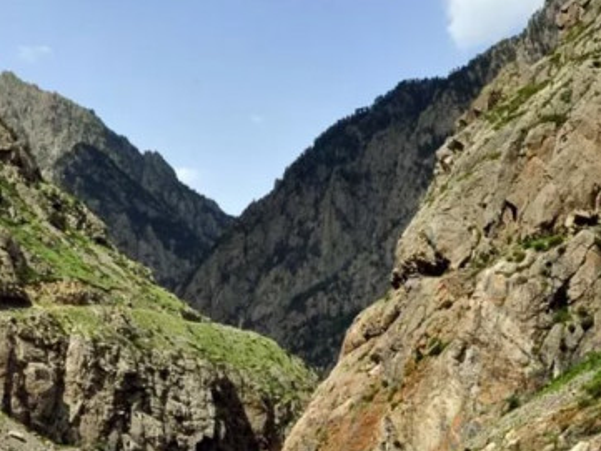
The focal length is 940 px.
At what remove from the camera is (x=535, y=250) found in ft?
247

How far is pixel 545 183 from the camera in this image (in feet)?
263

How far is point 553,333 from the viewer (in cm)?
6822

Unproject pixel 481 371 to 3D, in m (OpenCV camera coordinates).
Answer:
(13.35, 10.83, 69.67)

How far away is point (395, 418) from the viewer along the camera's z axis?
74.4 m

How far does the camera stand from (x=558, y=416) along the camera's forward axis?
5411 cm

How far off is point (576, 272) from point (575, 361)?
7.24 meters

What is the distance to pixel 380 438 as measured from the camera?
75088mm

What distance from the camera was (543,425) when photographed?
54.8 meters

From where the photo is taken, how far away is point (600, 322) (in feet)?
219

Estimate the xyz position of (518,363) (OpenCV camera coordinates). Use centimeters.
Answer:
(1569, 1000, 6836)

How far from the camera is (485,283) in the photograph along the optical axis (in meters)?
75.5

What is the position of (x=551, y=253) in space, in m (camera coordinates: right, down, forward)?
(19.02, 2.22, 72.72)
